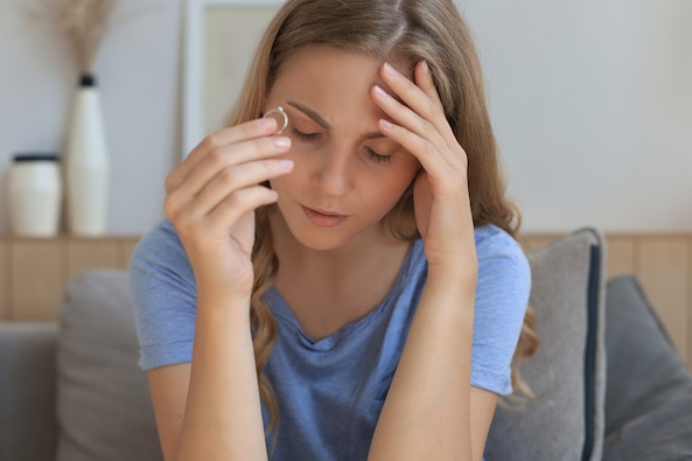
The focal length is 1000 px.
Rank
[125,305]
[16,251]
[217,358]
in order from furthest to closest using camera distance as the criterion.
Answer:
[16,251] → [125,305] → [217,358]

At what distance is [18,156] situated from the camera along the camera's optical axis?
2.93m

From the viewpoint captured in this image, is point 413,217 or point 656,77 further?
point 656,77

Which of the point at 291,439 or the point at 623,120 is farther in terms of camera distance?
the point at 623,120

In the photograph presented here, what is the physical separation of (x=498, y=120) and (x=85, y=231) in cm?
127

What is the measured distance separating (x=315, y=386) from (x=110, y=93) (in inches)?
73.5

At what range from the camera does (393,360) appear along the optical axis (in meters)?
1.45

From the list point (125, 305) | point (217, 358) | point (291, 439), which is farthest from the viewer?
point (125, 305)

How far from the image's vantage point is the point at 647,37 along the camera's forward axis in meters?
2.98

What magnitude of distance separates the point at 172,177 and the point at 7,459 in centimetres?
123

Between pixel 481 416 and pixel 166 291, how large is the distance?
18.5 inches

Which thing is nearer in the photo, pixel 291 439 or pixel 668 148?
pixel 291 439

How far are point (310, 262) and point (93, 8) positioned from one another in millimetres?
1804

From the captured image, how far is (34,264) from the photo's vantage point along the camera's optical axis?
2.80 meters

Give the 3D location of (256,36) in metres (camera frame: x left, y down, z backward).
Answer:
(0.27, -0.59, -3.02)

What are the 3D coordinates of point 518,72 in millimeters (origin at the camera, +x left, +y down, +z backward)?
(-517, -472, -2993)

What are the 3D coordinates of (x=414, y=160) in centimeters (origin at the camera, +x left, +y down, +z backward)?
(-9, -9, -130)

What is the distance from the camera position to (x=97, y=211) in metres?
2.93

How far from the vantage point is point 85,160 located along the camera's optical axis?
291cm

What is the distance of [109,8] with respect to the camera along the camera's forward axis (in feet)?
9.90

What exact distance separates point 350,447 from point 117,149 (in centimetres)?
186

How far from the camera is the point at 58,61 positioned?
121 inches

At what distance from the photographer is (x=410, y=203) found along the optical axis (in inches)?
59.0
